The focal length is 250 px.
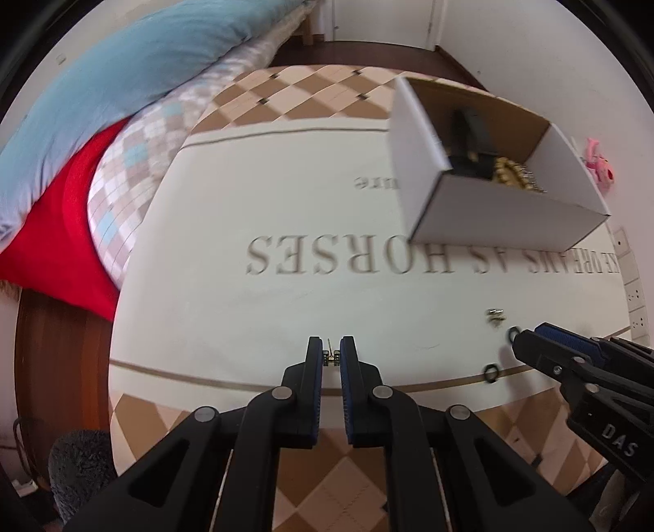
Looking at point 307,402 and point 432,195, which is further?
point 432,195

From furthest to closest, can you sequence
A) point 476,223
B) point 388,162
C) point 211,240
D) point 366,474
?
point 388,162 > point 211,240 > point 476,223 > point 366,474

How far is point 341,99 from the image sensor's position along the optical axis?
0.787 feet

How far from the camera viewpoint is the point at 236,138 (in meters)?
0.218

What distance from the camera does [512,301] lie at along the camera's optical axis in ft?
0.492

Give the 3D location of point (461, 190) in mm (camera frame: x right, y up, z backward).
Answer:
(69, 45, -111)

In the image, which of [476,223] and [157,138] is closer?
[476,223]

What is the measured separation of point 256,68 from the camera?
0.356 m

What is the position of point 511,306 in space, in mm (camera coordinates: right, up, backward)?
(136, -21, -149)

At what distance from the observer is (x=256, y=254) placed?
168 mm

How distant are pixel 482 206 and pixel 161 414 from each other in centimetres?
24.6

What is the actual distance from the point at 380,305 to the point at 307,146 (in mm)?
155

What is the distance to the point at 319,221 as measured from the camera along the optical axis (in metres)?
0.176

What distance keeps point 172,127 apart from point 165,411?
0.305m

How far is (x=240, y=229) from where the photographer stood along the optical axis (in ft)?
0.577

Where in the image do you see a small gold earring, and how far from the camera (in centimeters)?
(331, 357), 13.9 centimeters

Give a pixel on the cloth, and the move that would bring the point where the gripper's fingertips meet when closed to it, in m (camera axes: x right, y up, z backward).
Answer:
[254,197], offset (-0.059, 0.099, -0.056)

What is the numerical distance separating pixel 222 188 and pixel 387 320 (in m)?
0.169

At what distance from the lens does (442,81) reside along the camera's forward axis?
271 mm
